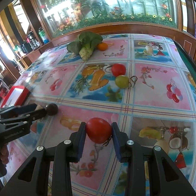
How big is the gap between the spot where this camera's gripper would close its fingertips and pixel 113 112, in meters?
0.037

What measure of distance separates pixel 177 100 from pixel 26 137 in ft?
1.101

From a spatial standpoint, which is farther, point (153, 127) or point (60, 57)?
point (60, 57)

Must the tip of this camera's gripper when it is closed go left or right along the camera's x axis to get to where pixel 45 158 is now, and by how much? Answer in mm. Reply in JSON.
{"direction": "left", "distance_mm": 43}

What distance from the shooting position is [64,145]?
0.066 meters

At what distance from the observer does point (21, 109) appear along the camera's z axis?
0.497 feet

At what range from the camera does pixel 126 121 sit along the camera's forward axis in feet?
0.444

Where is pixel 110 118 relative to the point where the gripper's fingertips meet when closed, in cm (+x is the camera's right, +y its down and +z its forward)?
(1.9, -0.8, 1.7)

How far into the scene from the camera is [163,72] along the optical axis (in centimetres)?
17.6

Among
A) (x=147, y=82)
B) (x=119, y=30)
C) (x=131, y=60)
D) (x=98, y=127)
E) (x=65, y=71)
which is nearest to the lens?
(x=98, y=127)

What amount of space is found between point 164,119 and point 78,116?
0.147 meters

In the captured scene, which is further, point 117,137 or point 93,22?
point 93,22

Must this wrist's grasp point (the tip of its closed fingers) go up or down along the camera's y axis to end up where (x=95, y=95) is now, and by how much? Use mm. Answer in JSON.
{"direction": "up", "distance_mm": 45}

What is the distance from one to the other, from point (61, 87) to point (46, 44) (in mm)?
1383

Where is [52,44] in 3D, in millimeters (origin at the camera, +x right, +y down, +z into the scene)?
(-716, -844, 1150)

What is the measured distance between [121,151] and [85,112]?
10.7 centimetres

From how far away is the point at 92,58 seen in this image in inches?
10.83

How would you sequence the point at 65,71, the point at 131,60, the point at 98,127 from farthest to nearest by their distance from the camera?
the point at 65,71 → the point at 131,60 → the point at 98,127

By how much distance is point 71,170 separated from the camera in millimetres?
105

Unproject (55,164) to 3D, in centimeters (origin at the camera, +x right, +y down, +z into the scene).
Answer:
(-2.8, 4.4, 4.5)

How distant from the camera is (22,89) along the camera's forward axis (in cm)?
27.5

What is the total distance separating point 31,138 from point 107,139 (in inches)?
6.72

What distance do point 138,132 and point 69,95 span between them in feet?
0.511

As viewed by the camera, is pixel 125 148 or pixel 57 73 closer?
pixel 125 148

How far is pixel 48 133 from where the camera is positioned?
0.152m

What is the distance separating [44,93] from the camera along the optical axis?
0.230 metres

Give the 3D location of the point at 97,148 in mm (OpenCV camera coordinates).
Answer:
(-1, 73, 120)
